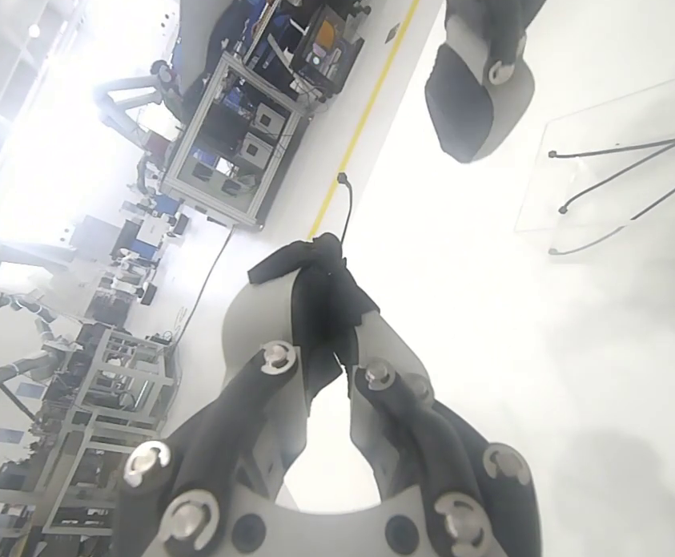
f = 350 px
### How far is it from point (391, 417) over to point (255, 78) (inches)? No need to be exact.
141 in

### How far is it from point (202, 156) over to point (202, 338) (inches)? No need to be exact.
69 in

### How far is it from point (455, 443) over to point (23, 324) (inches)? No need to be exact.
218 in

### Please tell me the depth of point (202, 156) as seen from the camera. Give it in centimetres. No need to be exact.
318 cm

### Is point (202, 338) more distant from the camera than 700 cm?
no

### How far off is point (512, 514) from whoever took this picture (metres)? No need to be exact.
0.07 m

